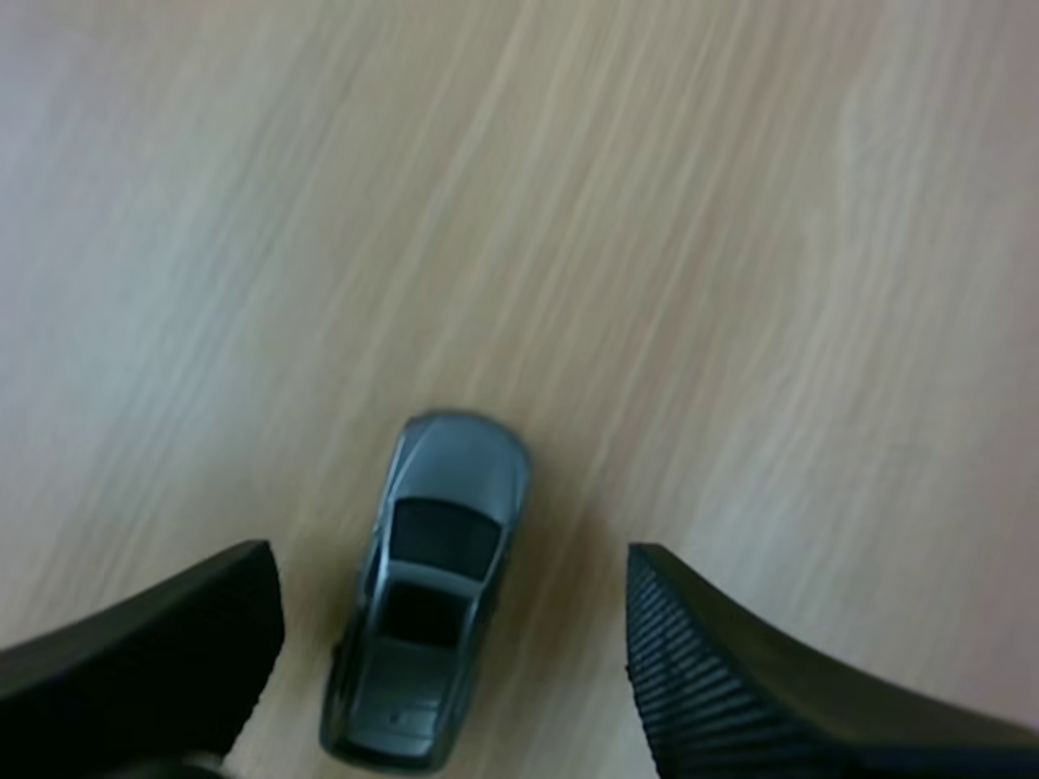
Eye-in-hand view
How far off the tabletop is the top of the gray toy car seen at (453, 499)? 0.8 inches
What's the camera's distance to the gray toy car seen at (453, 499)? 4.4 inches
